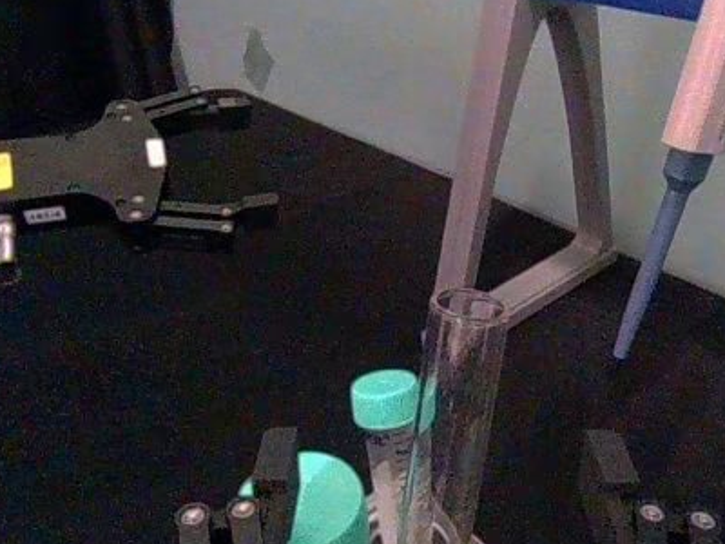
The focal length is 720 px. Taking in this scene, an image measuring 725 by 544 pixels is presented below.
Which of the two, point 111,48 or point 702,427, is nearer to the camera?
point 702,427

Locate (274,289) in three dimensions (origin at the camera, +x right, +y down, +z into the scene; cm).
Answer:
(-6.0, 1.1, 50.0)

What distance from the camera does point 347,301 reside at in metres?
0.481

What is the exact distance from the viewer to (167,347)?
45.4 centimetres

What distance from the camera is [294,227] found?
57.4 cm

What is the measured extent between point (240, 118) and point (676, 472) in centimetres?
29.6

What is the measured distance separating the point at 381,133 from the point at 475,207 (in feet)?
1.082

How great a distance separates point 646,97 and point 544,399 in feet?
0.686

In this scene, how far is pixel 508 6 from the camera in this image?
0.337 metres

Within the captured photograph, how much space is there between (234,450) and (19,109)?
739mm

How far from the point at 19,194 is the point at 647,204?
38.0cm

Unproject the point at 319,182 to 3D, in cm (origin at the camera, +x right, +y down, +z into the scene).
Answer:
(-3.7, -8.1, 63.9)

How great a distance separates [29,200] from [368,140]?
16.22 inches

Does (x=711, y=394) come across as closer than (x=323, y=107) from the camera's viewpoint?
Yes

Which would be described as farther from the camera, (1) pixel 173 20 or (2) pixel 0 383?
(1) pixel 173 20

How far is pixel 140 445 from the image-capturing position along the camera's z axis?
1.263 feet

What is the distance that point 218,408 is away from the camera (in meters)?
0.404

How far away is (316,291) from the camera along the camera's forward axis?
1.621 ft

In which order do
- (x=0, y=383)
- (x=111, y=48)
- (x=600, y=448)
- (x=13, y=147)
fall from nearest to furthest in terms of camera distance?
(x=600, y=448) < (x=13, y=147) < (x=0, y=383) < (x=111, y=48)

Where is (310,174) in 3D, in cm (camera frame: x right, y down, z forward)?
(-4.6, -8.9, 65.2)

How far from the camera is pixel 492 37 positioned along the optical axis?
13.72 inches

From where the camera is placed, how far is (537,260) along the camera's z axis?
508 millimetres

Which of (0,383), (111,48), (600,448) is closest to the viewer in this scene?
(600,448)
